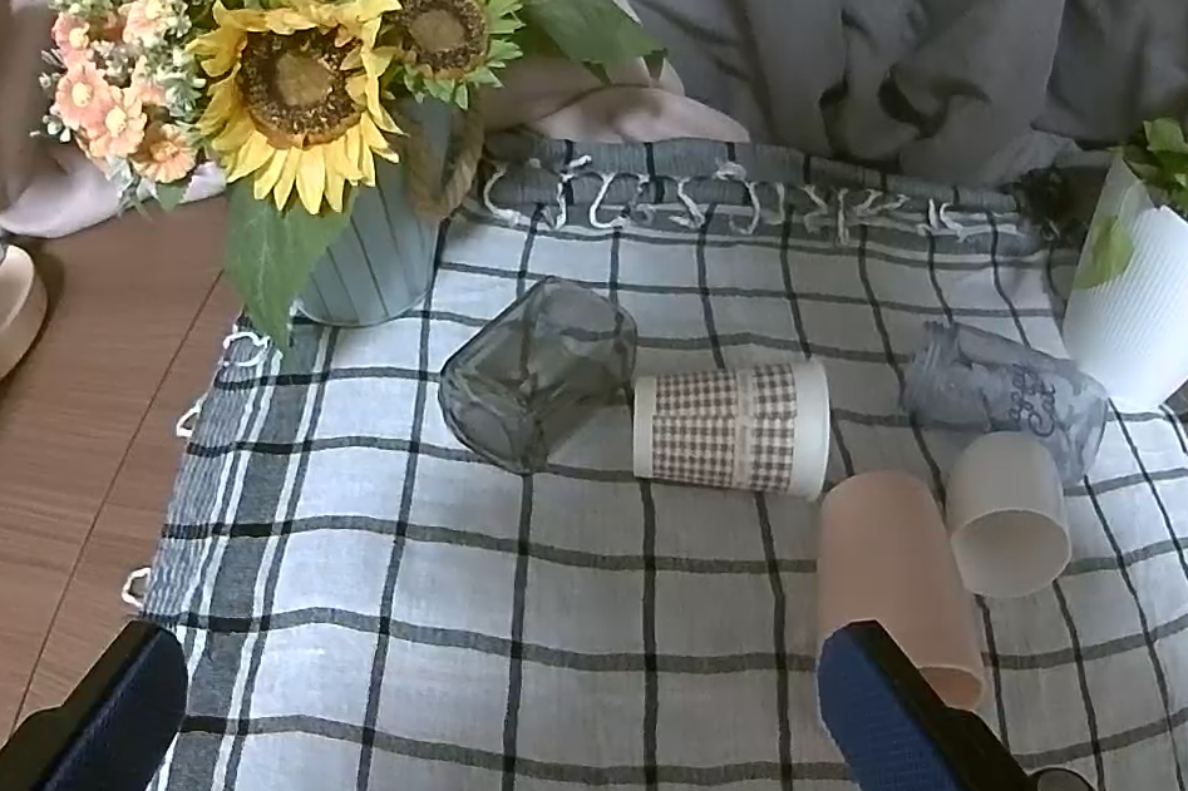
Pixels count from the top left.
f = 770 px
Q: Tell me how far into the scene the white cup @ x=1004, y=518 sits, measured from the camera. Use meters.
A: About 0.304 m.
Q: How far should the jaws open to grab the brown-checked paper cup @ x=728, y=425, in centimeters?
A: About 5.8 cm.
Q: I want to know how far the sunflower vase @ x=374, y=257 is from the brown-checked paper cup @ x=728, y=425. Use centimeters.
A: About 21.9 cm.
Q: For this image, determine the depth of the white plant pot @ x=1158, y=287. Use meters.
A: About 0.349 m.
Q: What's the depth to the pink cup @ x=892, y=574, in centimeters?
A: About 27.9 cm.
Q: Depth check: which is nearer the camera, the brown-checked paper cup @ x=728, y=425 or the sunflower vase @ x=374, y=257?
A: The brown-checked paper cup.
